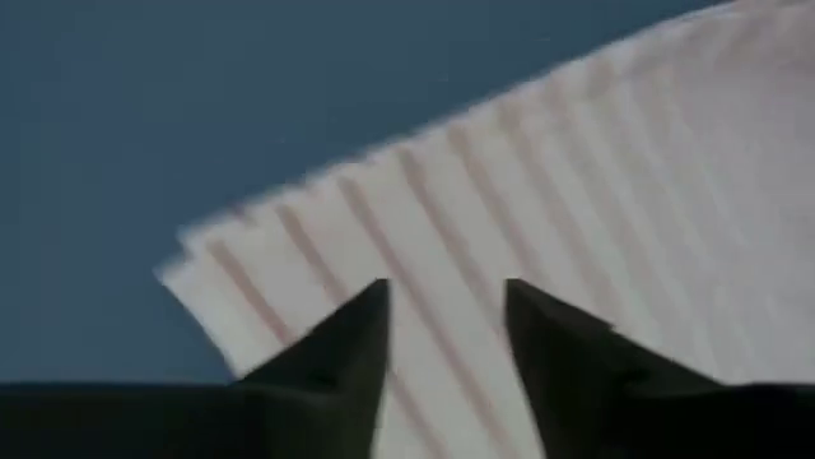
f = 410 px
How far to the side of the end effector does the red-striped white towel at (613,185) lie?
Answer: Right 4.7in
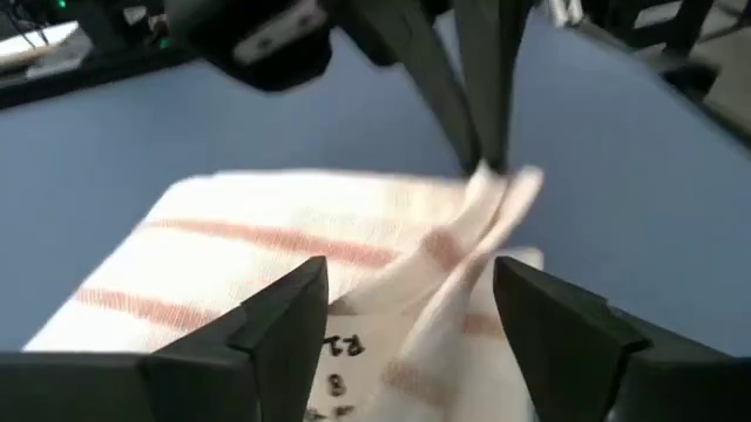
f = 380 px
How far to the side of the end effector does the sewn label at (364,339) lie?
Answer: Left 0.6in
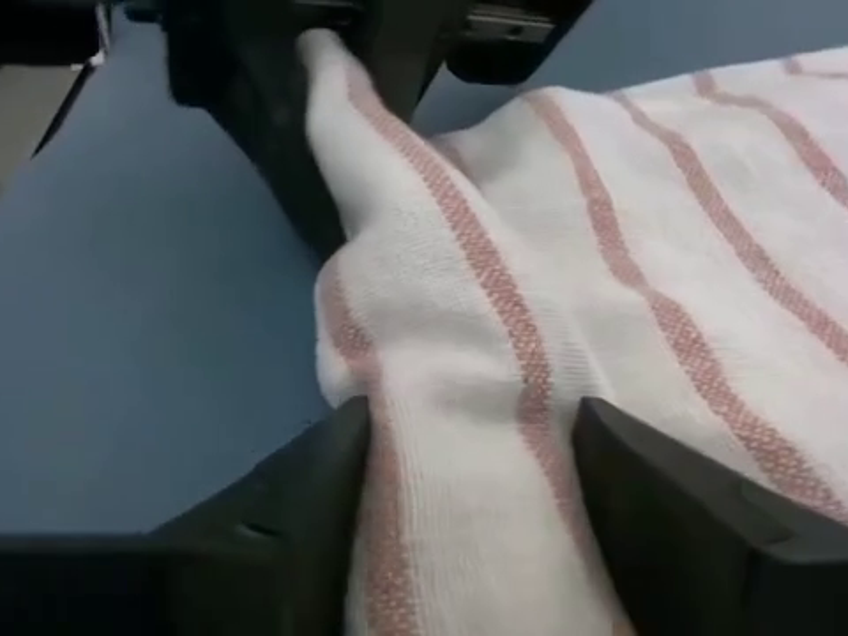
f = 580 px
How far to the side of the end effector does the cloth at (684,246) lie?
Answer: Right 2.3in
